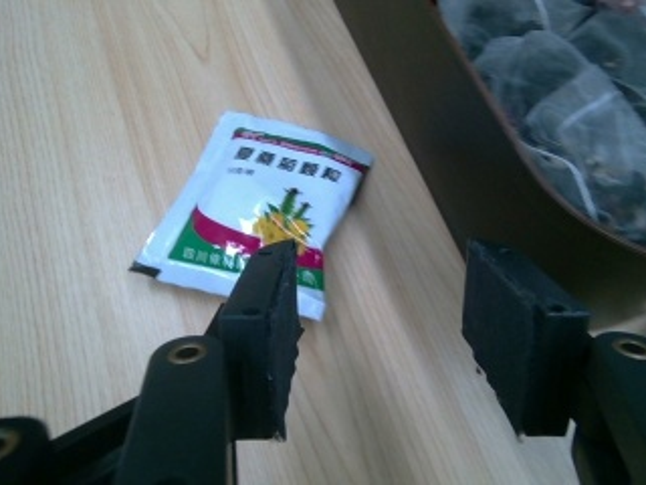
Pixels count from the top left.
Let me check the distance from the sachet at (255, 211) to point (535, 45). 10.8 centimetres
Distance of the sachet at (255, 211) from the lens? 16.1 centimetres
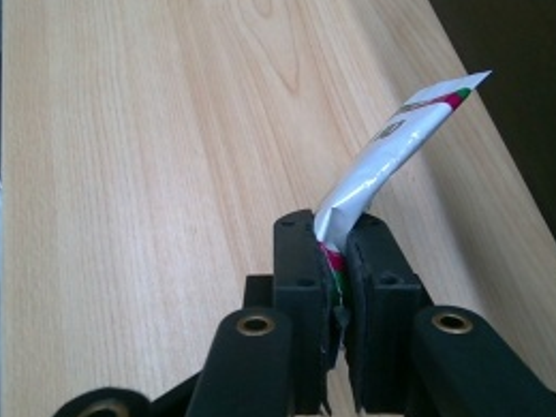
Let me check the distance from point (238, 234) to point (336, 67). 8.6 centimetres
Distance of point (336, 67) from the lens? 20.0 centimetres
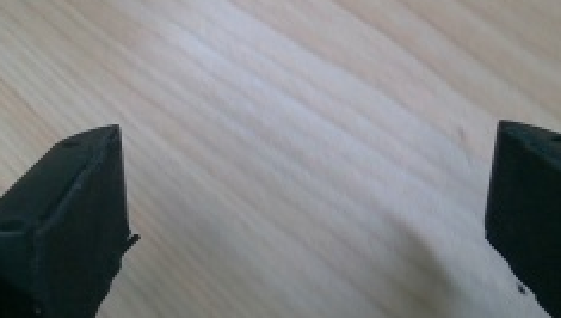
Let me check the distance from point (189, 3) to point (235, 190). 5.5 centimetres
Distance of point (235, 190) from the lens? 12.2 centimetres
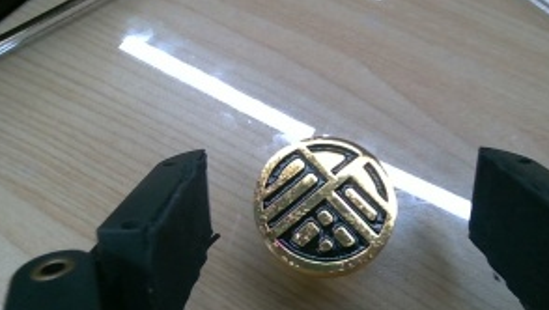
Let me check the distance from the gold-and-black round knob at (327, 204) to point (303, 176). 0.9 centimetres
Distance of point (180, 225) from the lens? 7.6 centimetres
